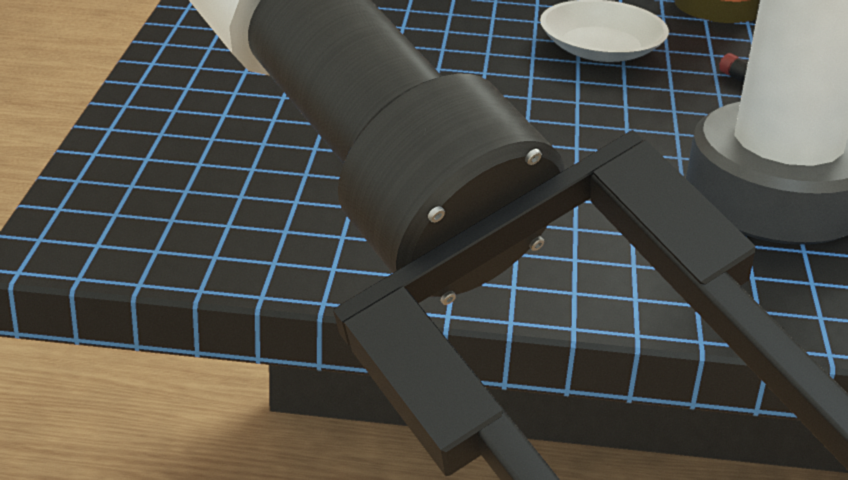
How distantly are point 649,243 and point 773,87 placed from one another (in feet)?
0.86

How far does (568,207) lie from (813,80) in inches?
9.91

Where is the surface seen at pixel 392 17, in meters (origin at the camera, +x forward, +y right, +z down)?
(0.849, -0.020, -0.140)

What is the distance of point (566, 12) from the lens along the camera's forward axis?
33.08 inches

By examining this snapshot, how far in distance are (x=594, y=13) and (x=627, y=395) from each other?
13.27 inches

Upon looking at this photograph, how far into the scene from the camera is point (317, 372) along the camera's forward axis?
1.47 metres

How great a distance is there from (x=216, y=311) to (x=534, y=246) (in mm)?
200

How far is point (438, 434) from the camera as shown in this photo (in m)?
0.36

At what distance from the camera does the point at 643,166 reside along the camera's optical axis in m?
0.40

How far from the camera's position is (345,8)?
436 mm

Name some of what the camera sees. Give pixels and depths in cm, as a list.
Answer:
- bowl [603,29]: 84.0 cm

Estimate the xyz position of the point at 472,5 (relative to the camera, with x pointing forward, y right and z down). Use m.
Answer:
(0.872, 0.031, -0.151)

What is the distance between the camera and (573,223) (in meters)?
0.65

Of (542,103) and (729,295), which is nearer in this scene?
(729,295)

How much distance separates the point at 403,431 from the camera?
58.69 inches

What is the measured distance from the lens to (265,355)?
59.1 centimetres

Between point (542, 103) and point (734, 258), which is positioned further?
point (542, 103)

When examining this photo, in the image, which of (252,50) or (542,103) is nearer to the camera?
(252,50)
